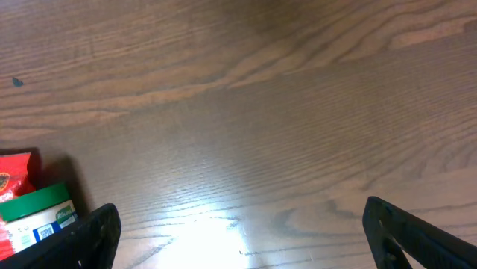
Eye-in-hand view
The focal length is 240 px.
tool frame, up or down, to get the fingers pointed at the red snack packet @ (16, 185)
Move the gripper down.
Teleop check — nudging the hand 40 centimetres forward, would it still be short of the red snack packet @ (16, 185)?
No.
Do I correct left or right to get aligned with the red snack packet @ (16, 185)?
Hmm, left.
